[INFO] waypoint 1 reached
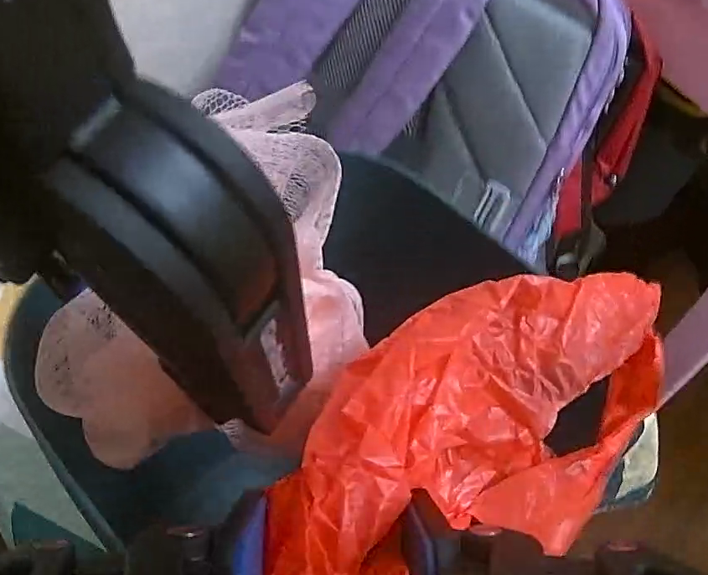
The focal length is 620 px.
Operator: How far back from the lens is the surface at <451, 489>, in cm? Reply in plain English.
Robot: The distance from the camera to the surface at <451, 489> comes out to 14.5 cm.
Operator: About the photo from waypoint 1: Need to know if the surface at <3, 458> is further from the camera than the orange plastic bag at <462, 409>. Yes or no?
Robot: Yes
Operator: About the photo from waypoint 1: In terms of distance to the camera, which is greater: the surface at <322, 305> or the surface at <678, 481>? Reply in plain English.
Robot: Of the surface at <322, 305> and the surface at <678, 481>, the one sitting further away is the surface at <678, 481>.
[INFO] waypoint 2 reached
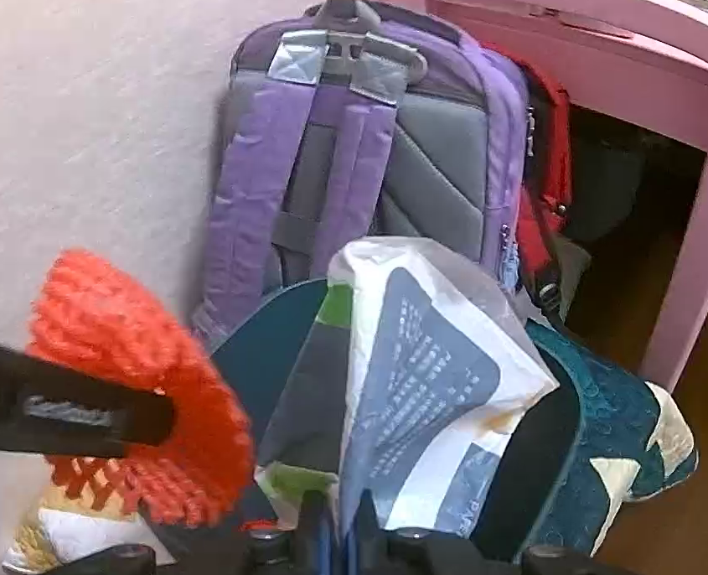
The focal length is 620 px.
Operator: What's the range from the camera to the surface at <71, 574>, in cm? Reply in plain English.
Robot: The surface at <71, 574> appears at a camera distance of 7.6 cm.
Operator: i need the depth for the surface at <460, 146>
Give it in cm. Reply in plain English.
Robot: The z-distance from the camera to the surface at <460, 146> is 49.2 cm.
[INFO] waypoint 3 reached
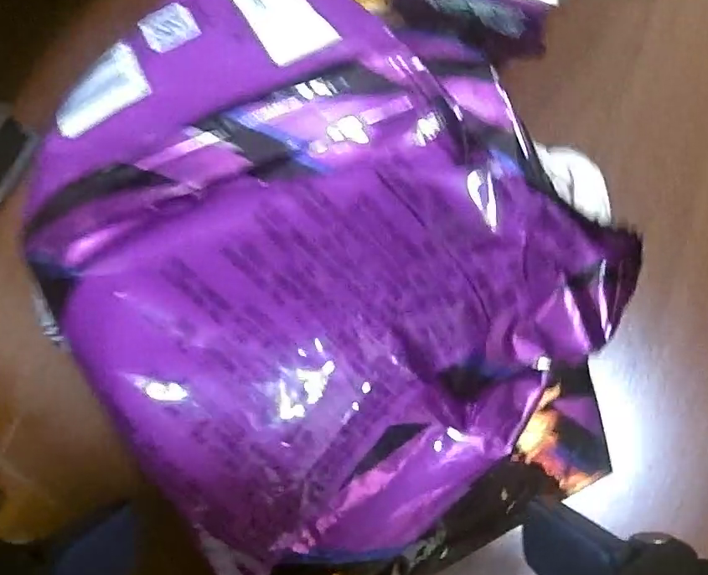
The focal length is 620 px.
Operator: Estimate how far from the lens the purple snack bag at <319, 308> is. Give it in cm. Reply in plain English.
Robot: The distance between the lens and the purple snack bag at <319, 308> is 14.4 cm.
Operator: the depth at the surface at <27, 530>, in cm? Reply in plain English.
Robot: The camera is separated from the surface at <27, 530> by 18.9 cm.
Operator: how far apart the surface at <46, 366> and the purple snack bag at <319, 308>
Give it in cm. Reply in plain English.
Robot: The surface at <46, 366> and the purple snack bag at <319, 308> sit about 12.4 cm from each other.
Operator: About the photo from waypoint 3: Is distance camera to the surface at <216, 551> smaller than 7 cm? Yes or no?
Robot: No
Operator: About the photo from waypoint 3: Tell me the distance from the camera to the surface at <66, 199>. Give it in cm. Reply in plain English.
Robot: The distance between the lens and the surface at <66, 199> is 15.3 cm.
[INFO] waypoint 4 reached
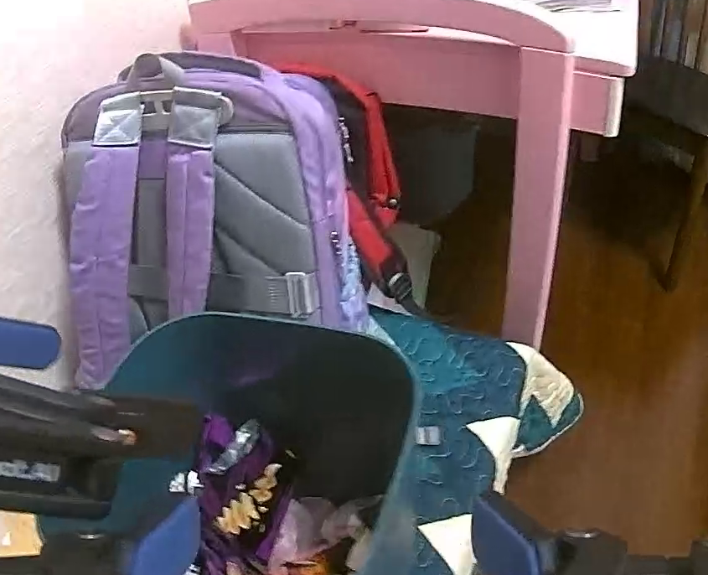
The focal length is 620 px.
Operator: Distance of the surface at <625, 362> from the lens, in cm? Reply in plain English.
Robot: The range from the camera to the surface at <625, 362> is 120.7 cm.
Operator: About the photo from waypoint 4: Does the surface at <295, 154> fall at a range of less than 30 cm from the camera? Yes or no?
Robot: No
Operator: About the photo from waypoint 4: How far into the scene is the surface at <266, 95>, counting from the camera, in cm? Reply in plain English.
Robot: The surface at <266, 95> has a depth from the camera of 52.3 cm.
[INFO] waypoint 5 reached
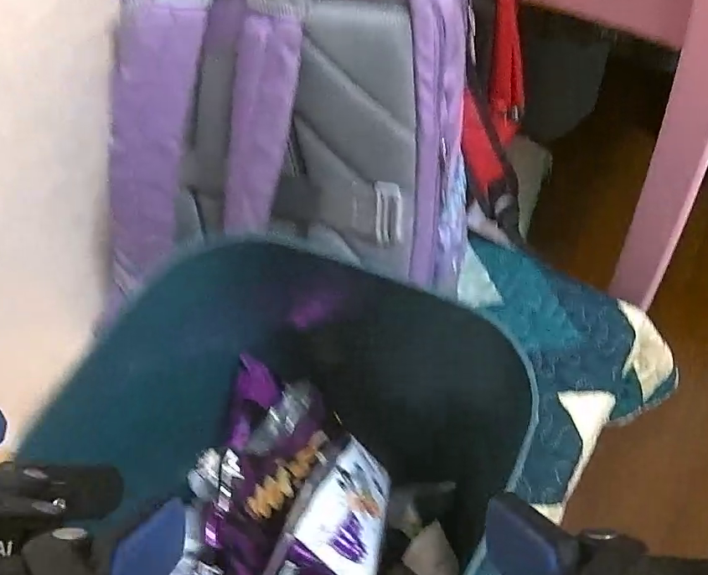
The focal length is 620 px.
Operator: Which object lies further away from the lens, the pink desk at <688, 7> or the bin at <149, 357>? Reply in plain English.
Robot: Of the pink desk at <688, 7> and the bin at <149, 357>, the more distant from the viewpoint is the pink desk.
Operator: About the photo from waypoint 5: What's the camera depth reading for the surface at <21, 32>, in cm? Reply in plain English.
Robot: The depth of the surface at <21, 32> is 44.3 cm.
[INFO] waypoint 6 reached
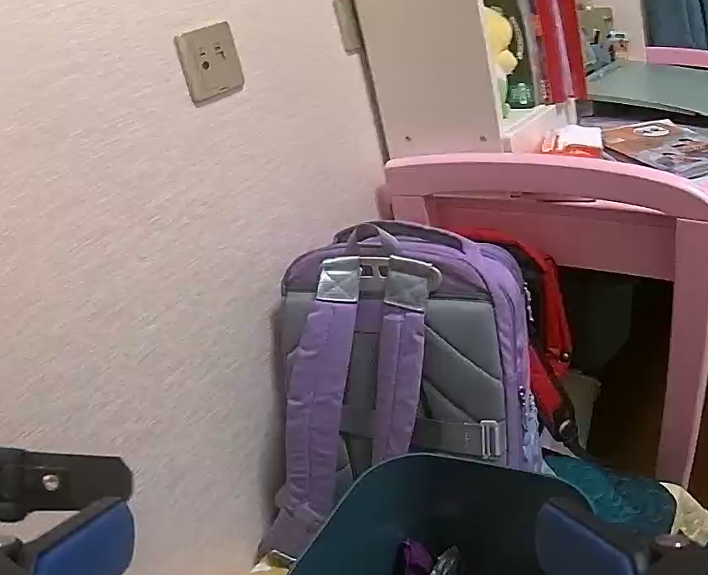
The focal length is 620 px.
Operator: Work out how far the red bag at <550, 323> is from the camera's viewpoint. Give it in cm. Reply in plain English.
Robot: The distance from the camera to the red bag at <550, 323> comes out to 83.2 cm.
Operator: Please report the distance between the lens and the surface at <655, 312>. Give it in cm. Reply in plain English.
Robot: By my estimate, the surface at <655, 312> is 172.8 cm from the camera.
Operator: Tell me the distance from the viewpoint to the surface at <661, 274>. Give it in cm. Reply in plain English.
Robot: By my estimate, the surface at <661, 274> is 75.1 cm from the camera.
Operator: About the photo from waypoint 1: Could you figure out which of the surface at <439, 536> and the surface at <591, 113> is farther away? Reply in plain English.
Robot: Seen from the camera, of the surface at <439, 536> and the surface at <591, 113> the further one is the surface at <591, 113>.
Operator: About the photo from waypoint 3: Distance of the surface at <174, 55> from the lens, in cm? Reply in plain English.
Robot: The distance between the lens and the surface at <174, 55> is 17.4 cm.
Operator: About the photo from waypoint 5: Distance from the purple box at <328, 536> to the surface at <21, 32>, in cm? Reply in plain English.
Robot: distance from the surface at <21, 32> to the purple box at <328, 536> is roughly 46.3 cm
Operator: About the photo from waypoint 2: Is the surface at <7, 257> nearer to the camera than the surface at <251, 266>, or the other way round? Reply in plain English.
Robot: In the depth comparison of the surface at <251, 266> and the surface at <7, 257>, the closer one is the surface at <7, 257>.
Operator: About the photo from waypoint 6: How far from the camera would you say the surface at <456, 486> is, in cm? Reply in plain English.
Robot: The distance from the camera to the surface at <456, 486> comes out to 54.0 cm.
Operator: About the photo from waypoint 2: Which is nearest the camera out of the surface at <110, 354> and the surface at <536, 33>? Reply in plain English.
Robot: Out of the surface at <110, 354> and the surface at <536, 33>, closest to the camera is the surface at <110, 354>.
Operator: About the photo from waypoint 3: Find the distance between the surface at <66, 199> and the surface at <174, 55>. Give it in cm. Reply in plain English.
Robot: Taking depth into account, the surface at <66, 199> and the surface at <174, 55> are 5.6 cm apart.
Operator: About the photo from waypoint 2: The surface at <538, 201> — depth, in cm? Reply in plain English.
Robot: The surface at <538, 201> appears at a camera distance of 69.8 cm.
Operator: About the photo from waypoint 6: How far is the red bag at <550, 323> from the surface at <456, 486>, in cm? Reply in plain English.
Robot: A straight line from the red bag at <550, 323> to the surface at <456, 486> would be 36.7 cm long.
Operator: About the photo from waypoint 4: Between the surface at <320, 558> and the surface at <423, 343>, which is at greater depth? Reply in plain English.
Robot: Measured from the camera, the farther of the surface at <320, 558> and the surface at <423, 343> is the surface at <423, 343>.
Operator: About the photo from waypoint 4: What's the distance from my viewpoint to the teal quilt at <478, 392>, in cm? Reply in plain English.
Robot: The distance from the camera to the teal quilt at <478, 392> comes out to 72.1 cm.
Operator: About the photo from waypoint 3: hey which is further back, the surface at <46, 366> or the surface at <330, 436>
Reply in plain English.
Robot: As for the surface at <46, 366> and the surface at <330, 436>, the farther away is the surface at <46, 366>.
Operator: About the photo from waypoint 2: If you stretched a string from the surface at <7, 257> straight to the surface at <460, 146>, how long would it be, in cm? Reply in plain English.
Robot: The vector from the surface at <7, 257> to the surface at <460, 146> has a length of 41.1 cm.
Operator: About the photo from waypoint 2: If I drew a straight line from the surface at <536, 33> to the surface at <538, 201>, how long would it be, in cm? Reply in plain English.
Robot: A straight line from the surface at <536, 33> to the surface at <538, 201> would be 19.9 cm long.
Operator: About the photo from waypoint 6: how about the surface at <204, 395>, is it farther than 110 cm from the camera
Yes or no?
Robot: No
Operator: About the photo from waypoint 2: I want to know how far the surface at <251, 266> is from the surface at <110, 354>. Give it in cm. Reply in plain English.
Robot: A string stretched from the surface at <251, 266> to the surface at <110, 354> would measure 42.6 cm.
